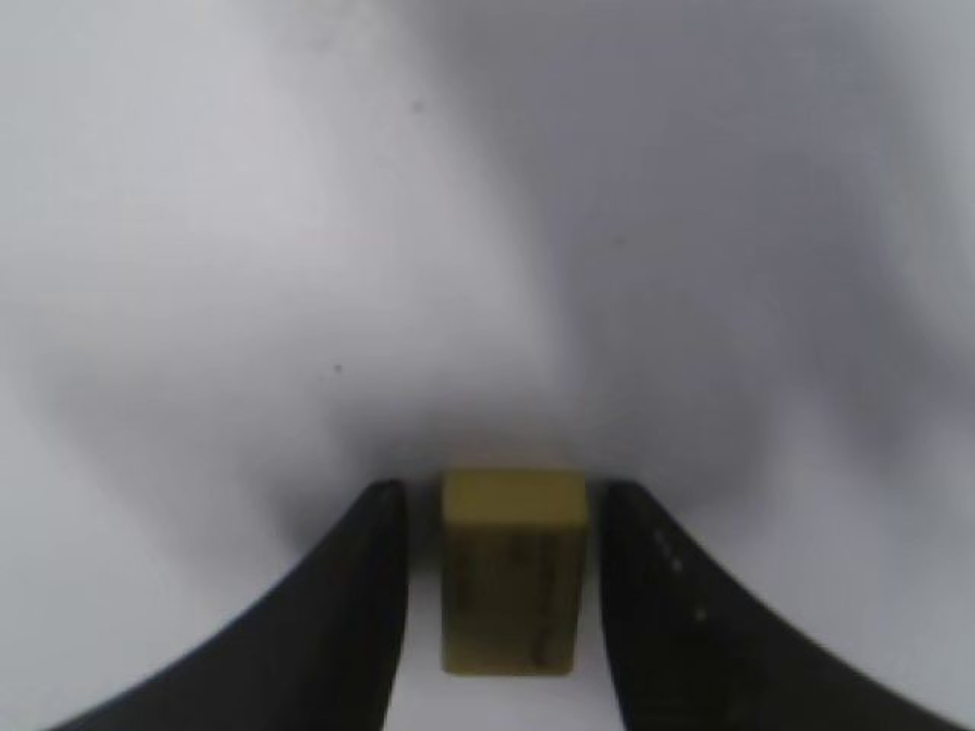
Measure the width of the small yellow eraser from the image.
Options: 0.039 m | 0.021 m
0.021 m
